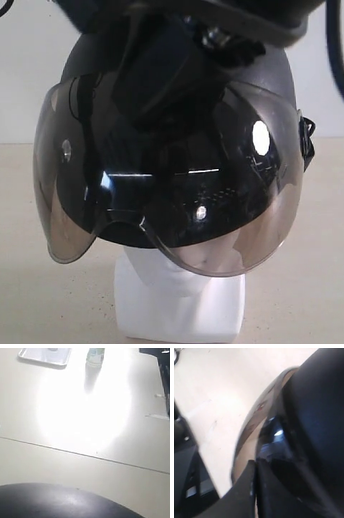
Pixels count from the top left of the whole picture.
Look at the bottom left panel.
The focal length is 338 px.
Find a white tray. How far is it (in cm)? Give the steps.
Position in the image: (45, 352)
Edges: (22, 348), (69, 357)
Span in pixels = √((69 − 22)² + (357 − 348)²) = 48 px
Real span ≈ 17.7 cm
Depth = focal length × real span / span in pixels = 338 × 17.7 / 48 = 124.6 cm
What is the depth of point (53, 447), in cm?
82.5
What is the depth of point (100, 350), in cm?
121.2
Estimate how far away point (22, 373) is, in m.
1.12
